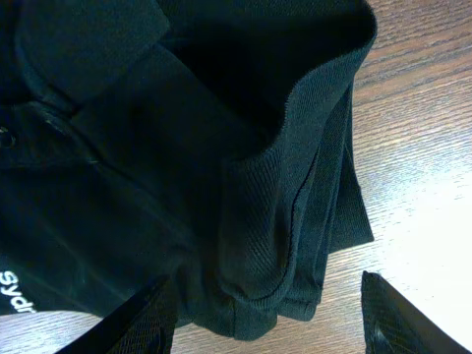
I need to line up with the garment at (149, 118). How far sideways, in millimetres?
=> Left by 49 mm.
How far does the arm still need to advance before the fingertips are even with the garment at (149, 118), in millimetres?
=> 70 mm.
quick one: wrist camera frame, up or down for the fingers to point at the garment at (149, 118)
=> Up.
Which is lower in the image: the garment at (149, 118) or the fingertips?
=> The fingertips.
